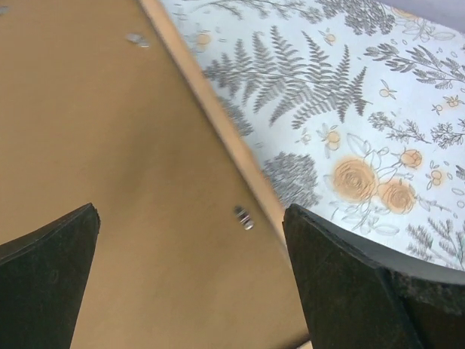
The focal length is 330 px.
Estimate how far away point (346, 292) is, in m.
0.088
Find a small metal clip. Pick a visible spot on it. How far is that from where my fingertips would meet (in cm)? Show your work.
Where the fingertips would meet: at (189, 212), depth ≈ 14.9 cm
Small metal clip: at (240, 212), depth ≈ 28.7 cm
Ahead = object depth - fingertip depth = 28.7 - 14.9 = 13.8 cm
Right of the fingertips ≈ 4.4 cm
Down from the fingertips ≈ 1.8 cm
Total distance = √(ahead² + right² + down²) = √(13.8² + 4.4² + 1.8²) = 14.6 cm
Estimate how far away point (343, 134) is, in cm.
29.9
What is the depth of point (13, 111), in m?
0.300
